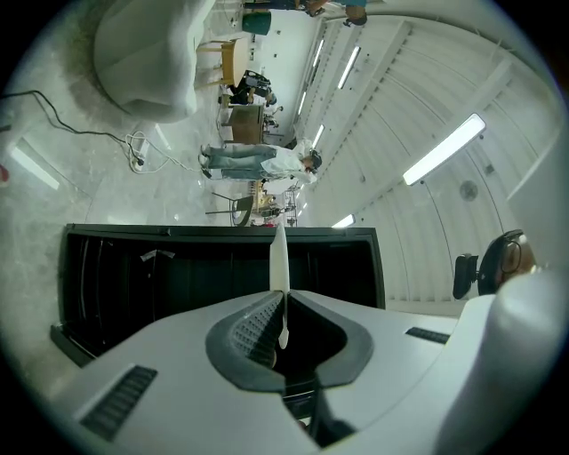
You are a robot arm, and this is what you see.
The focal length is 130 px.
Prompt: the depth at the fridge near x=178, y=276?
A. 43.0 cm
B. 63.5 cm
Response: A

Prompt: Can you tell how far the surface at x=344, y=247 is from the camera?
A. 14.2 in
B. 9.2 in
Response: A

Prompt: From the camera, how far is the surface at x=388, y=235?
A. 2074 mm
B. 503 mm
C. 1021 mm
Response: A

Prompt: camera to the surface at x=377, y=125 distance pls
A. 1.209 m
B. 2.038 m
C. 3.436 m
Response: B

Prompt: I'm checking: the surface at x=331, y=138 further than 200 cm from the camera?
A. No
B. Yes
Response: B

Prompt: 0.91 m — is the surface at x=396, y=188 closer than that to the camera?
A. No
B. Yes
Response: A

